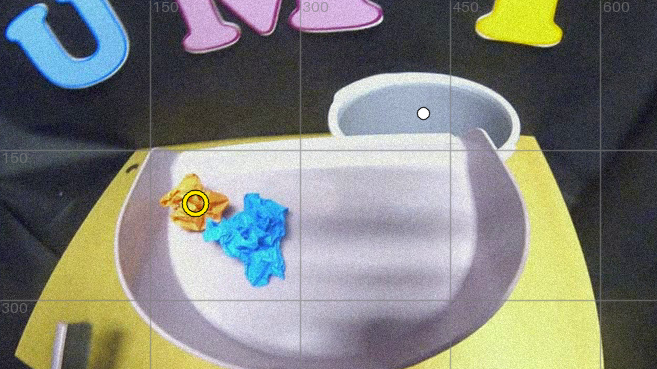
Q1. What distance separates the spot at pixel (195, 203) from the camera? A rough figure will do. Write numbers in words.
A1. seven inches

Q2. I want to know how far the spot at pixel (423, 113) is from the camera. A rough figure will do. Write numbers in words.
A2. nineteen inches

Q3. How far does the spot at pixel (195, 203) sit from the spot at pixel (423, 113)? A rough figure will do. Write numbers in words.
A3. fifteen inches

